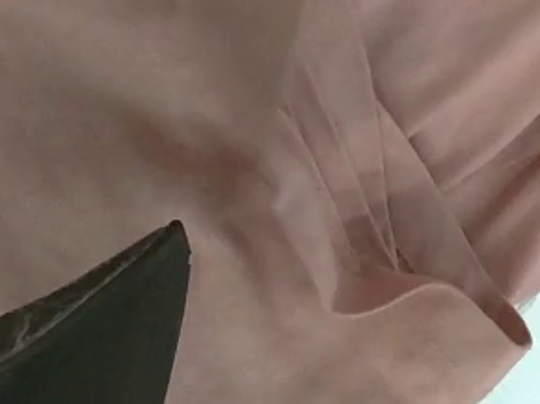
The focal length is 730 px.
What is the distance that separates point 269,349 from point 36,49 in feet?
0.314

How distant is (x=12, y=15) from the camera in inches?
5.72

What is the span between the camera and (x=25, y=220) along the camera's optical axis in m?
0.164

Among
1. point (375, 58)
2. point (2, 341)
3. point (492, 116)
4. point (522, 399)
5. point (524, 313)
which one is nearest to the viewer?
point (2, 341)

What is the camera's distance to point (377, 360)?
207 millimetres

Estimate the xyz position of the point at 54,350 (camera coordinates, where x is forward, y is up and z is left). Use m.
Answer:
(0.094, -0.018, 0.025)

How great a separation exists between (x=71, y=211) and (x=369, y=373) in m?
0.095

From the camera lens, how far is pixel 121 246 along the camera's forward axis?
17.2 cm

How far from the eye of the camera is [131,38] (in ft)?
0.501

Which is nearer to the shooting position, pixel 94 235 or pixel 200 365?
pixel 94 235

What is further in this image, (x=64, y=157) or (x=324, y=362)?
(x=324, y=362)

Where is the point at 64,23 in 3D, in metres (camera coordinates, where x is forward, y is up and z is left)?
(0.148, 0.035, 0.040)

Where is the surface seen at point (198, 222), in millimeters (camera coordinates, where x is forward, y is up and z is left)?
(177, -5, 16)

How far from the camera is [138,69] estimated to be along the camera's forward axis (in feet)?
0.513

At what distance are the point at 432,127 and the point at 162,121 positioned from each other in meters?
0.074

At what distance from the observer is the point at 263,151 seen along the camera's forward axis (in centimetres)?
17.2

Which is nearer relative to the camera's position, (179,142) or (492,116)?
(179,142)

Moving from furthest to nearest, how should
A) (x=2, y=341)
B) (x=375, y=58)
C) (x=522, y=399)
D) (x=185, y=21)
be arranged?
(x=522, y=399) → (x=375, y=58) → (x=185, y=21) → (x=2, y=341)

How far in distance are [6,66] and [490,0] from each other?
0.392 ft

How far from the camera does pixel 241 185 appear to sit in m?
0.179

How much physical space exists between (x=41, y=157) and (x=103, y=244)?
0.024 metres

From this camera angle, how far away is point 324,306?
0.197 meters

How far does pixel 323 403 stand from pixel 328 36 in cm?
10.3
